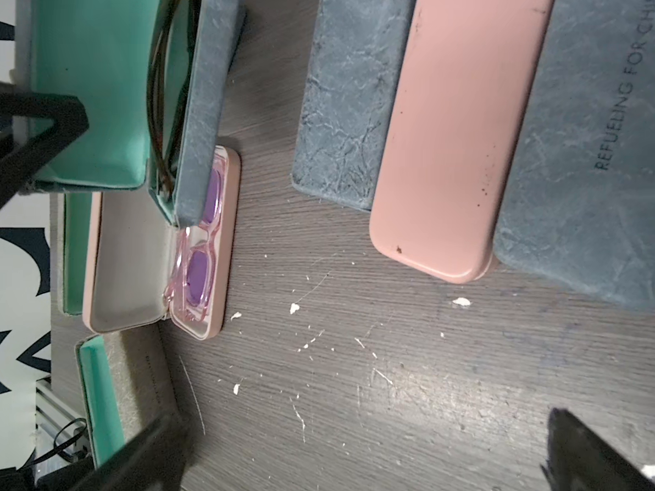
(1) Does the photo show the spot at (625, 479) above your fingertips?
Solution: No
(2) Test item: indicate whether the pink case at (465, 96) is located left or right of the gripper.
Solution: Right
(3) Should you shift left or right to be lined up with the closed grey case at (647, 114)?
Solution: Right
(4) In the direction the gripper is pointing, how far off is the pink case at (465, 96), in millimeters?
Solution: Approximately 125 mm
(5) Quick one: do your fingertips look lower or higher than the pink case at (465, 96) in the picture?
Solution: Lower
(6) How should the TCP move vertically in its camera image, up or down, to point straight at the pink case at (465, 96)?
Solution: Up
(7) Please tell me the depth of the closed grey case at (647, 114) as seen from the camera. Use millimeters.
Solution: Approximately 137 mm
